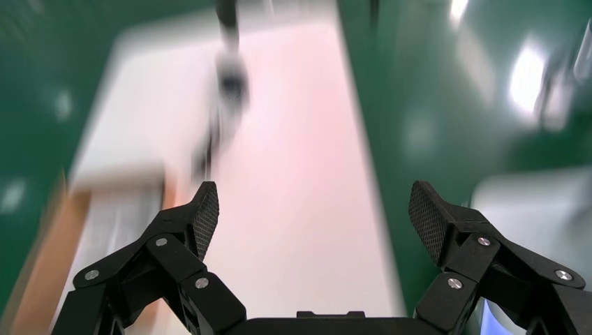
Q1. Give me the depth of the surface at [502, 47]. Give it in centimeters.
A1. 43 centimeters, roughly.

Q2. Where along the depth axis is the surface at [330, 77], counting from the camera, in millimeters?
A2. Somewhere near 455 millimeters.

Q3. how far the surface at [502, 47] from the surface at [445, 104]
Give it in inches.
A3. Somewhere around 5 inches.

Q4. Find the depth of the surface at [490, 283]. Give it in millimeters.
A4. The surface at [490, 283] sits about 104 millimeters away.

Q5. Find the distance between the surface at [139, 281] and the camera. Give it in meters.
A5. That's 0.10 meters.

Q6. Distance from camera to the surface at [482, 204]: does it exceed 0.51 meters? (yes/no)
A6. No

